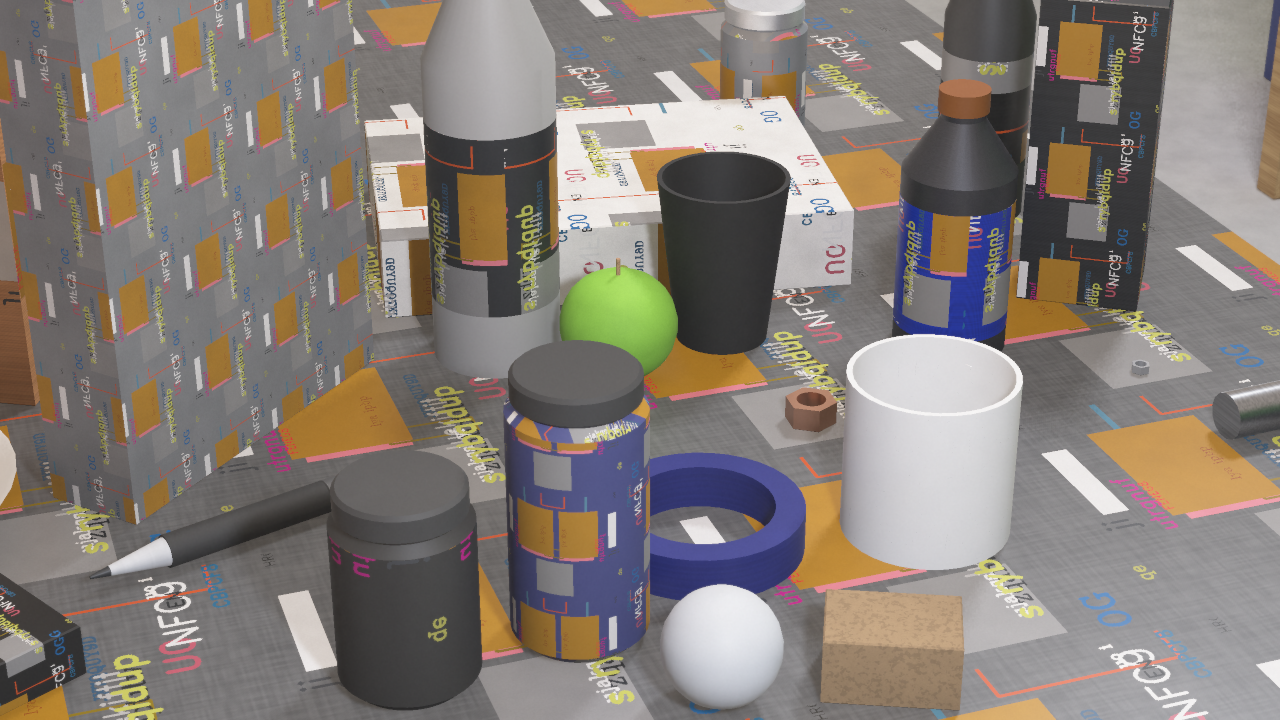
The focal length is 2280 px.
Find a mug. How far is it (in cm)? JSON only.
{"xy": [925, 460], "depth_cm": 112.2}
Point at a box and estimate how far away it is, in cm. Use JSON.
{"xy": [892, 649], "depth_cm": 103.3}
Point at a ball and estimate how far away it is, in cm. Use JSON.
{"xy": [721, 647], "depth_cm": 101.3}
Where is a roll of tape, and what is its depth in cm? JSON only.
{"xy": [736, 493], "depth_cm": 119.7}
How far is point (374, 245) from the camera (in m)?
1.502
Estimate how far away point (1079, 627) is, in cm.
110.5
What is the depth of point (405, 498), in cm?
101.0
